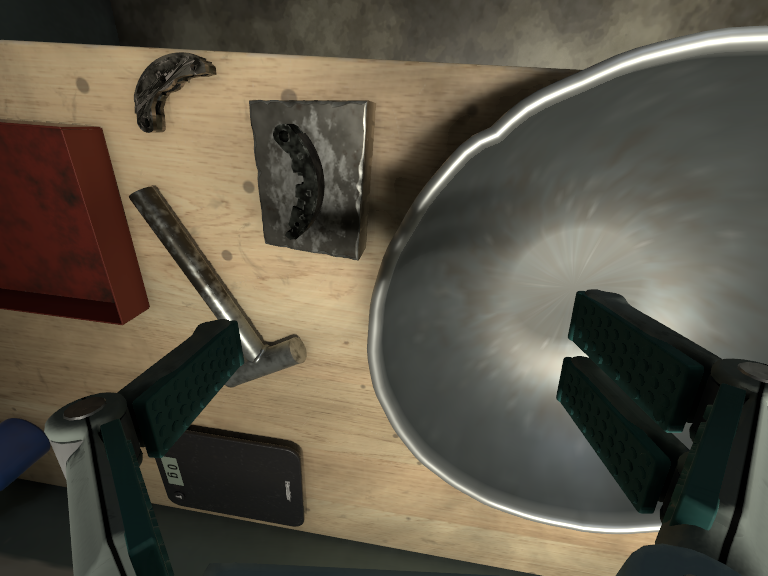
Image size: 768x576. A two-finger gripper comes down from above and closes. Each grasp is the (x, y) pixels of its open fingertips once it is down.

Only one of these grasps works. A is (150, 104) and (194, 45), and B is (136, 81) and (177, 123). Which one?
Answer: B

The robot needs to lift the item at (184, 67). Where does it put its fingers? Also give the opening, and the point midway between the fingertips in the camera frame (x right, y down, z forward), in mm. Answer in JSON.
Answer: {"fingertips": [[146, 56], [185, 105]], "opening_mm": 44, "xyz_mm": [-184, -174, 290]}

